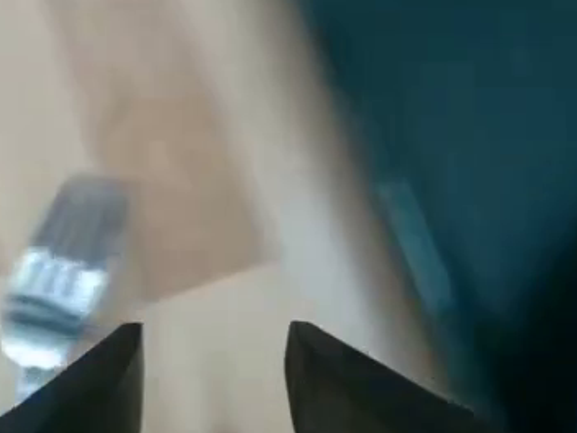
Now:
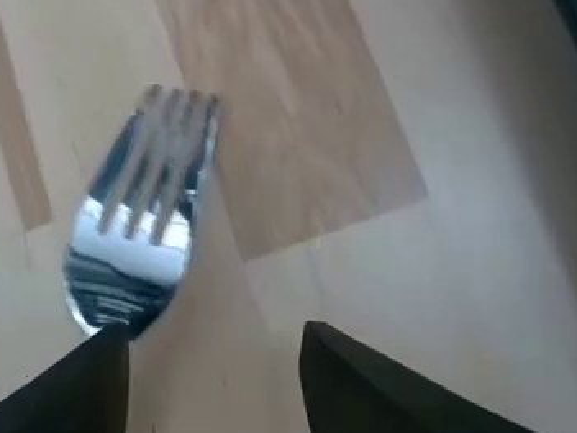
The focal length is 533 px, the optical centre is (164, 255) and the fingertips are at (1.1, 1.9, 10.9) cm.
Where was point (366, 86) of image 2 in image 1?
[229, 172]
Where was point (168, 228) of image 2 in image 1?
[76, 284]
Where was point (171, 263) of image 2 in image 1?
[82, 308]
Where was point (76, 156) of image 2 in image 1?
[12, 225]
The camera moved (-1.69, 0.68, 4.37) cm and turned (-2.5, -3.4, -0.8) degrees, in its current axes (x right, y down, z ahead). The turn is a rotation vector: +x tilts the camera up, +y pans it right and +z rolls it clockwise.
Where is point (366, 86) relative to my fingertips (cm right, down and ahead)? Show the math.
Same point in image 1: (229, 172)
Lens distortion: small
Corrected for the turn = (229, 172) rotated by (2.5, 3.4, 0.8) degrees = (263, 148)
Disparity in x = 263 - 366 = -103 px
Pixels from centre = 263 - 164 = 99 px
Depth = (focal length × move right - pixels from centre × move ahead) / disparity = (533 × (-1.69) - 99 × 4.37) / (-103) = (-900.77 - 432.63) / (-103) = -1333.4 / (-103) = 12.9 cm
Right of the camera = (x - centre x) × depth / focal length = (366 - 164) × 12.9 / 533 = 4.9 cm
Down from the camera = (y - centre y) × depth / focal length = (86 - 255) × 12.9 / 533 = -4.1 cm
Offset = (right, down, depth) - fingertips = (4.9, -4.1, 12.9) - (1.1, 1.9, 10.9) = (3.8, -6.0, 2.0) cm
Between the fingers? no
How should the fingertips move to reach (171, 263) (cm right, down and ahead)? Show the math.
Same point in image 1: (82, 308)
Lens distortion: small
Corrected for the turn = (82, 308) rotated by (2.5, 3.4, 0.8) degrees = (114, 283)
Disparity in x = 114 - 171 = -57 px
Pixels from centre = 114 - 164 = -50 px
Depth = (focal length × move right - pixels from centre × move ahead) / disparity = (533 × (-1.69) - (-50) × 4.37) / (-57) = (-900.77 - (-218.5)) / (-57) = -682.27 / (-57) = 12.0 cm
Right of the camera = (x - centre x) × depth / focal length = (171 - 164) × 12.0 / 533 = 0.2 cm
Down from the camera = (y - centre y) × depth / focal length = (263 - 255) × 12.0 / 533 = 0.2 cm
Offset = (right, down, depth) - fingertips = (0.2, 0.2, 12.0) - (1.1, 1.9, 10.9) = (-0.9, -1.7, 1.1) cm
Between the fingers? no
